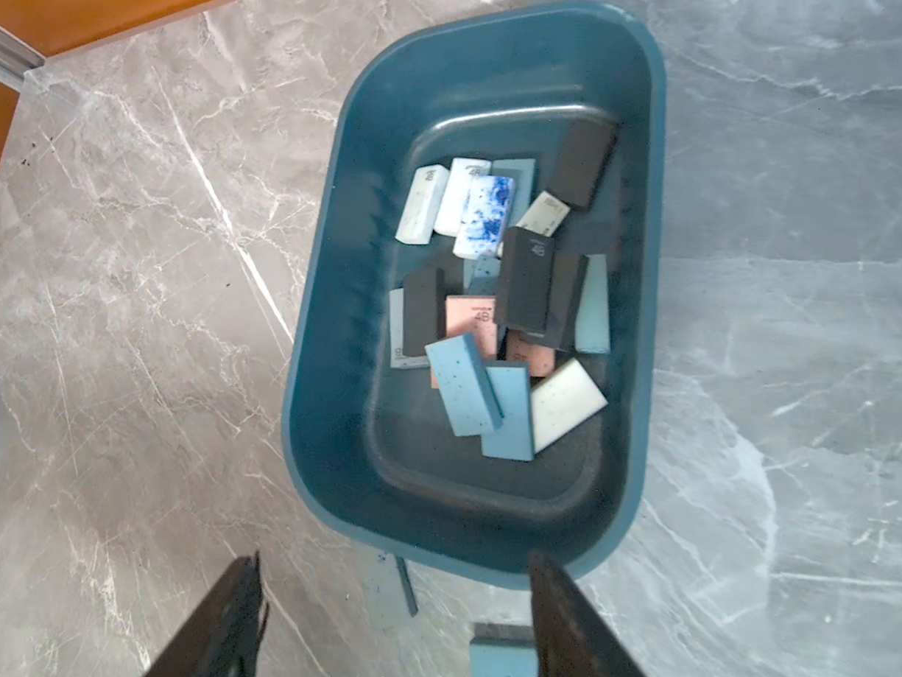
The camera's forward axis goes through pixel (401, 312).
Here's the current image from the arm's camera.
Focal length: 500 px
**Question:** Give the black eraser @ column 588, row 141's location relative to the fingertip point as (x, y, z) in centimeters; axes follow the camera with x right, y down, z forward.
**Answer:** (10.6, -13.2, 17.5)

